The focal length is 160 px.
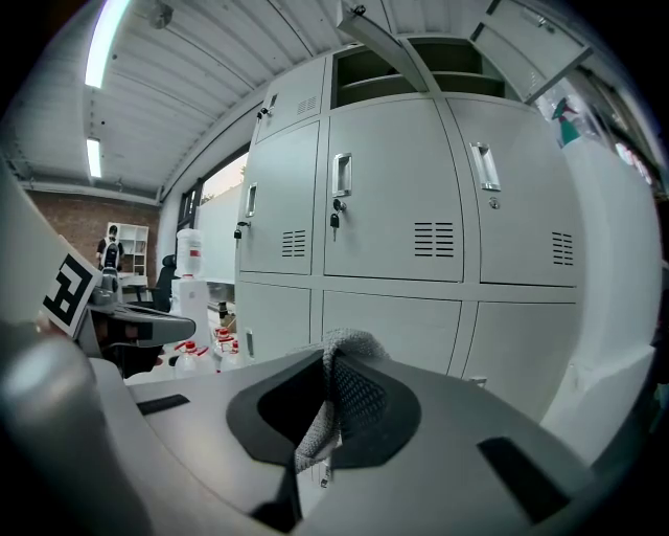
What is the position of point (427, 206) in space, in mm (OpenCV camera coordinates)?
(171, -113, 249)

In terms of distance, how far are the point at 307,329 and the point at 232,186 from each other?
238.2 cm

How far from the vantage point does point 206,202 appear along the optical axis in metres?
2.196

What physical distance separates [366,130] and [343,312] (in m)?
0.413

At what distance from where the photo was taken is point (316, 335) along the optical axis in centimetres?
33.6

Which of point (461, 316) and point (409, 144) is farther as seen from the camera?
point (409, 144)

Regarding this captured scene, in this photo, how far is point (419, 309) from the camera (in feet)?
0.830

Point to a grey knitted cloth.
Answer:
[355, 341]

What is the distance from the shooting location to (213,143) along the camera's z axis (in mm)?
1620

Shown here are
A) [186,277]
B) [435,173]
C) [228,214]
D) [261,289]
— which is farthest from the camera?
[228,214]

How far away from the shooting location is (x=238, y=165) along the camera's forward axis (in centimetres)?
182.6

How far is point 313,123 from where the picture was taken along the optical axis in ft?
1.148

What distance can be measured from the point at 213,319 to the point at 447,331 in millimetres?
2024

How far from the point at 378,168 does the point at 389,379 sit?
34.7 centimetres

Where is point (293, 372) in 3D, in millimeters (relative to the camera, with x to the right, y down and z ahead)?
(-20, 53, 72)

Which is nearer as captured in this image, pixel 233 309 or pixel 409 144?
pixel 409 144

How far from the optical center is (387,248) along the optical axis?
279 millimetres

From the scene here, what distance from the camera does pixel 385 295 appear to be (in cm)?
28.1

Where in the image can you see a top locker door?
(387, 47)
